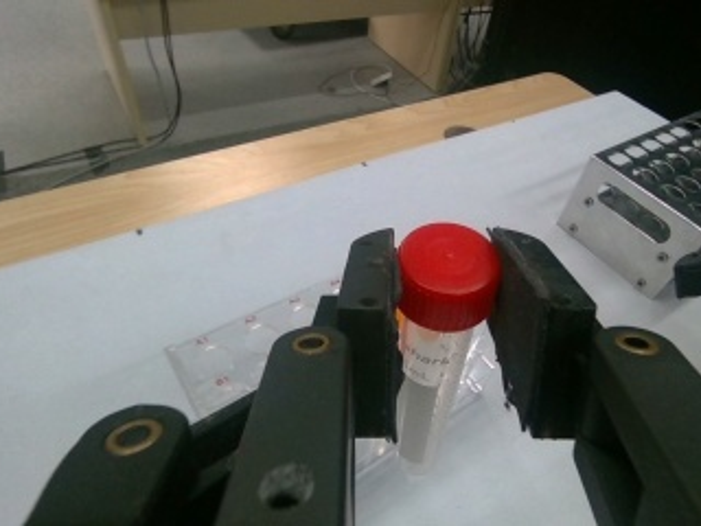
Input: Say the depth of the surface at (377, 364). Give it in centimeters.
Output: 7.9 centimeters
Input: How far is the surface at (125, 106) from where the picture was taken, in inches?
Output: 61.0 inches
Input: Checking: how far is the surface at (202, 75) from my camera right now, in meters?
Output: 1.978 meters
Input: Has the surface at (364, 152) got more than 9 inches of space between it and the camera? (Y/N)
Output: Y
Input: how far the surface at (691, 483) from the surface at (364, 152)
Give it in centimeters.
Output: 47.6 centimeters
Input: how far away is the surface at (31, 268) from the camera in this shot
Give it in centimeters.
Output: 34.1 centimeters
